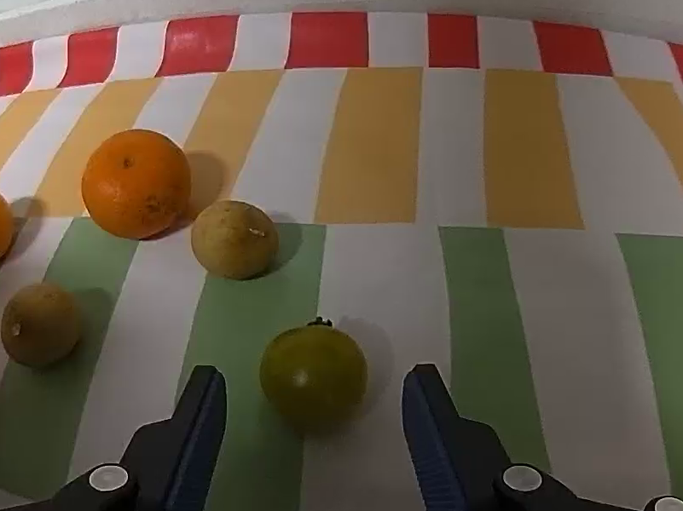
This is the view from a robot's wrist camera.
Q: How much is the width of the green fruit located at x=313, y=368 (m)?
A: 0.027 metres
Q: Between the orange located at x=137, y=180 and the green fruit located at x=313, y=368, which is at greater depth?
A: The orange
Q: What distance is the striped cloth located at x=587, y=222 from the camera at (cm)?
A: 17.7 centimetres
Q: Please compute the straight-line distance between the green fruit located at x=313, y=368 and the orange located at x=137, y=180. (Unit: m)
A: 0.092 metres
